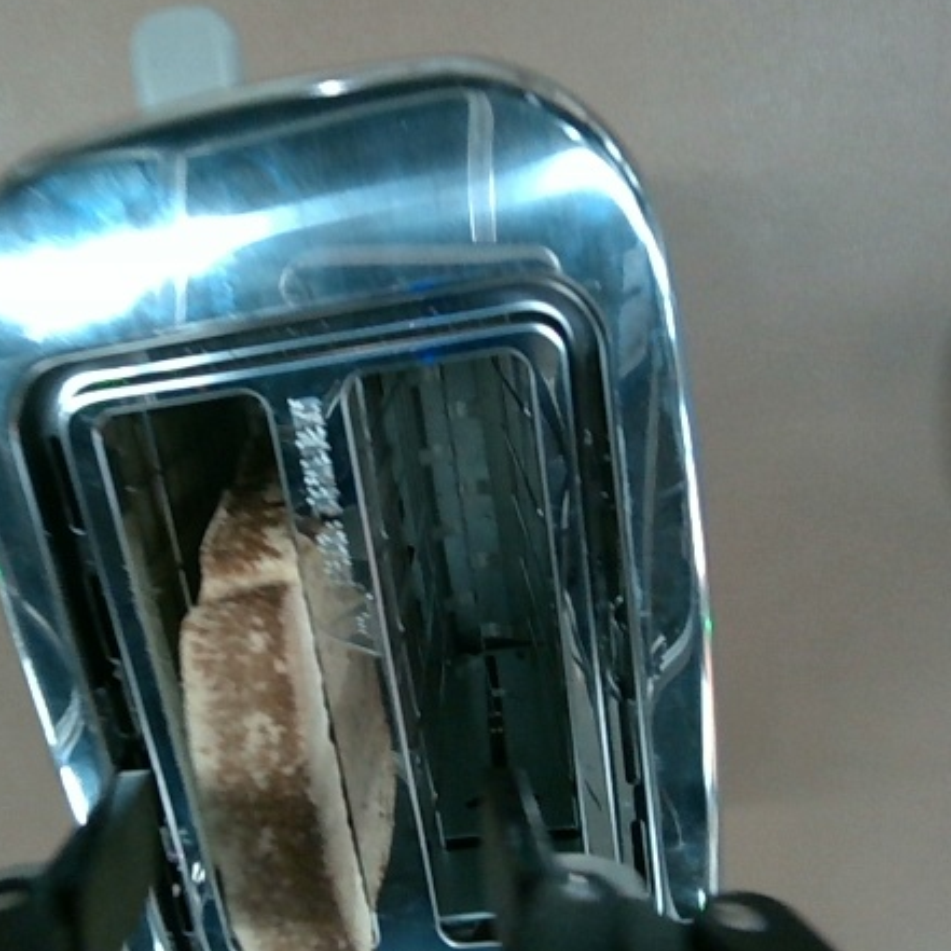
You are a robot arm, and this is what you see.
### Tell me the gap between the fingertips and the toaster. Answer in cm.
10.5 cm

